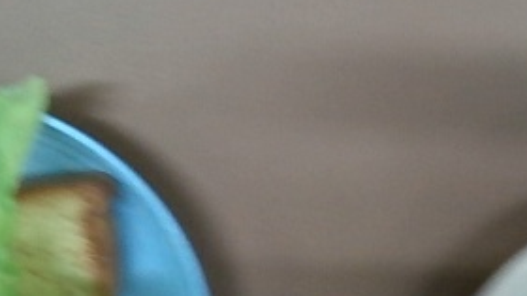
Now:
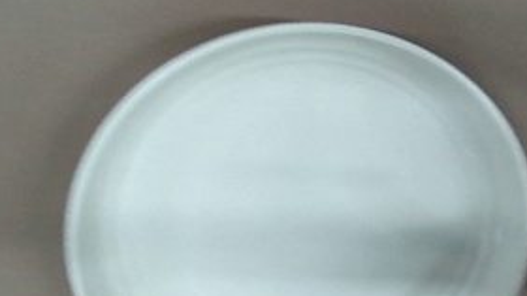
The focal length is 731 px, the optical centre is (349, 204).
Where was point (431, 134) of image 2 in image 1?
out of view
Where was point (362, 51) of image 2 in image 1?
out of view
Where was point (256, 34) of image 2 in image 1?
out of view
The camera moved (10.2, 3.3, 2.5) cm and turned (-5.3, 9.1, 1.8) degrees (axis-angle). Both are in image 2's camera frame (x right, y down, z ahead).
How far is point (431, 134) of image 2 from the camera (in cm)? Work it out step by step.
Same point in image 1: out of view, so can't triangulate
Estimated depth ≈ 31.8 cm
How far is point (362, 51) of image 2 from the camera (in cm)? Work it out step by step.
Same point in image 1: out of view, so can't triangulate
Estimated depth ≈ 28.6 cm
